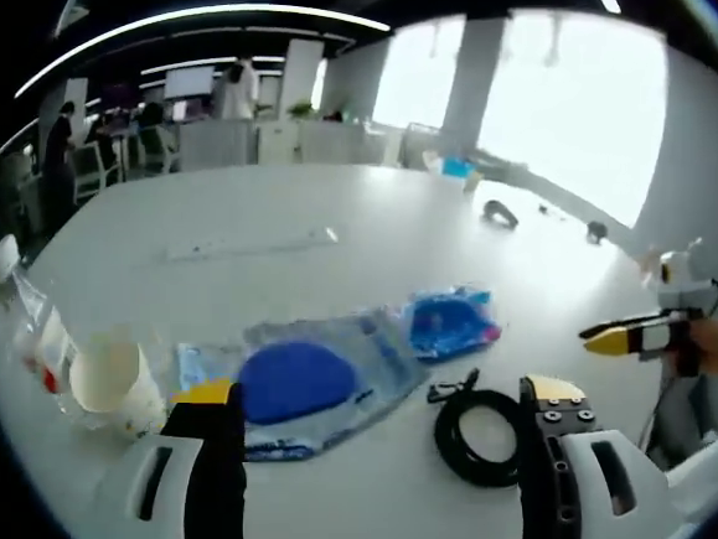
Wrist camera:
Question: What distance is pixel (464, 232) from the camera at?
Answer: Roughly 58.4 centimetres from the viewpoint.

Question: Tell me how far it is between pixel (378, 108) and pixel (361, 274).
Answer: Looks like 425.0 centimetres.

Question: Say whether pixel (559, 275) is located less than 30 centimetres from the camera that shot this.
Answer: No

